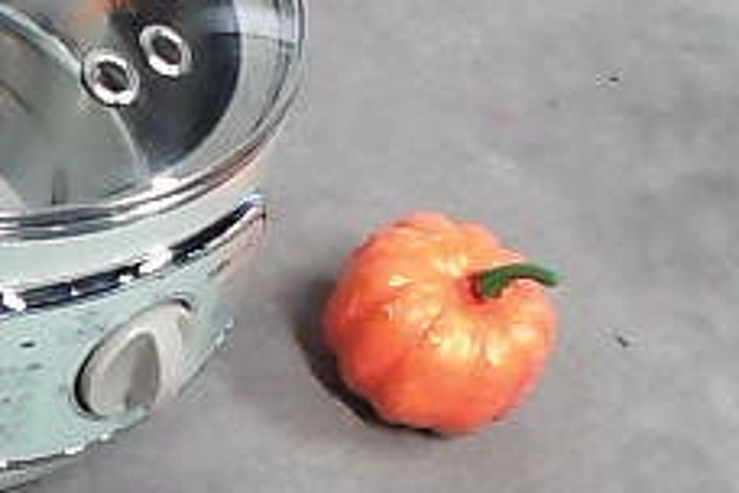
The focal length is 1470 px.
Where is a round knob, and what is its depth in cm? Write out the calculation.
Location: (134, 368)
Opposite edges: (81, 402), (189, 330)
Size in the image = sqrt((189 - 81)**2 + (402 - 330)**2) = 130 px
Physical size ~ 3.7 cm
Depth = focal length * physical size / size in the image = 1470 * 3.7 / 130 = 41.8 cm
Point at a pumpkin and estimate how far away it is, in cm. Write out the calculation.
Location: (435, 316)
Opposite edges: (340, 277), (537, 375)
Size in the image = sqrt((537 - 340)**2 + (375 - 277)**2) = 220 px
Physical size ~ 7.8 cm
Depth = focal length * physical size / size in the image = 1470 * 7.8 / 220 = 52.1 cm
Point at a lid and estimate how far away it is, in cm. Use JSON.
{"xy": [11, 24], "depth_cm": 50.9}
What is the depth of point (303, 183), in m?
0.612
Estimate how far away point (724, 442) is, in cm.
58.6
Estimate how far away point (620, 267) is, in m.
0.639
